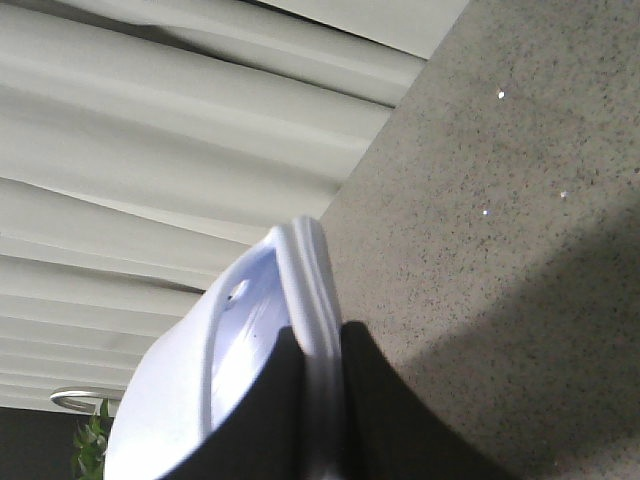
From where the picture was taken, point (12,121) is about 642 millimeters away.
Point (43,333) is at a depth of 1183 millimeters.
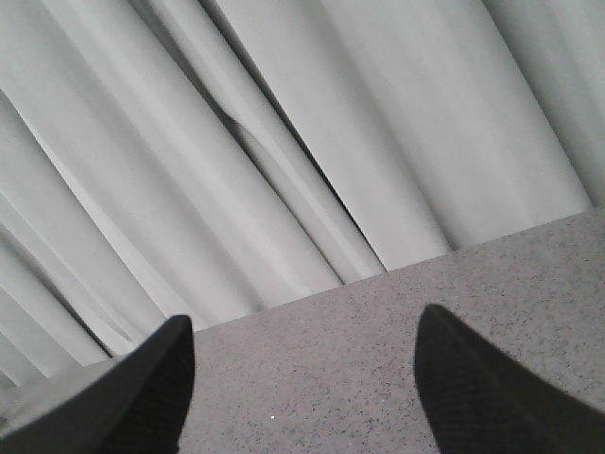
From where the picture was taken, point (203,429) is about 597 millimeters away.
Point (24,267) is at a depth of 973 millimeters.
